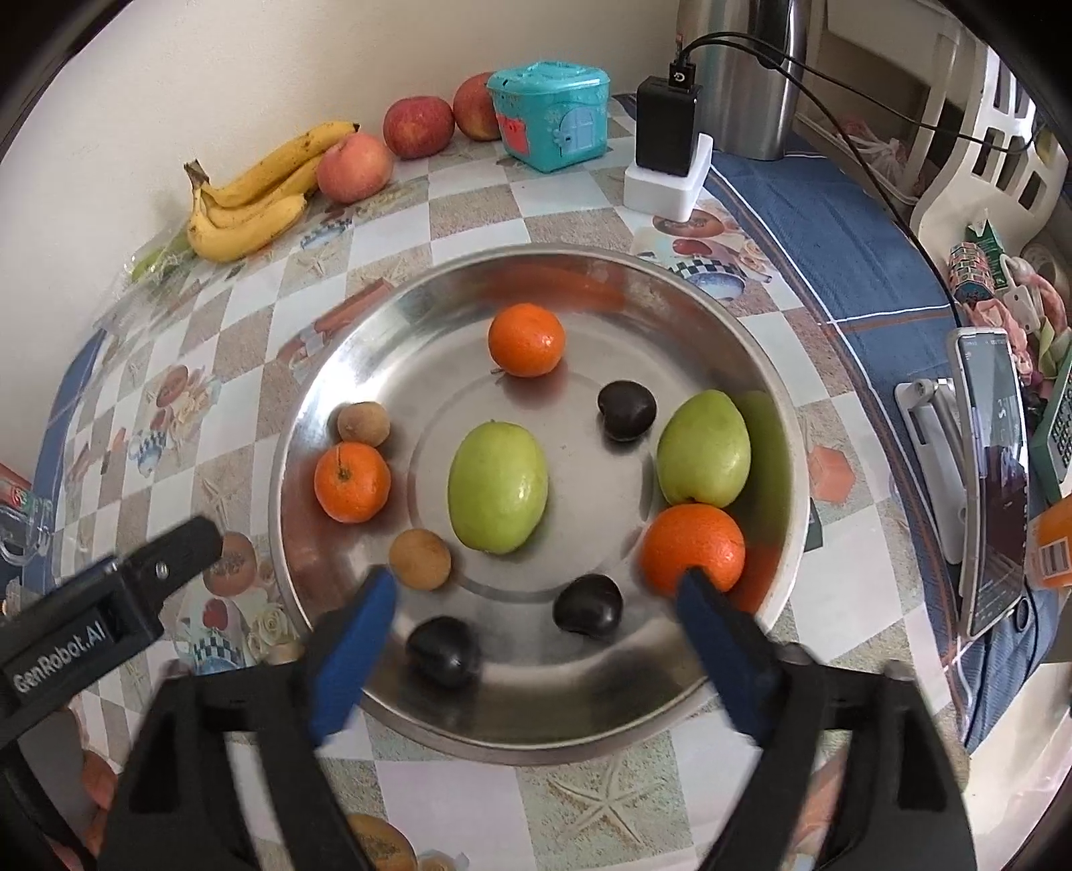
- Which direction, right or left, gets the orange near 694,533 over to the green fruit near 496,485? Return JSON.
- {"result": "left"}
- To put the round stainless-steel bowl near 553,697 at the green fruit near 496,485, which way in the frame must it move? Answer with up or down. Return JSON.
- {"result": "up"}
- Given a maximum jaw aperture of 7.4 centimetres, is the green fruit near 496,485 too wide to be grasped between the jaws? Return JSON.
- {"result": false}
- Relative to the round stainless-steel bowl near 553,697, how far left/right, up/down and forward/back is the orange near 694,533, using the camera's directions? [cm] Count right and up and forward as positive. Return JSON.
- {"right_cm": 4.7, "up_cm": 6.7, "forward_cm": -1.0}
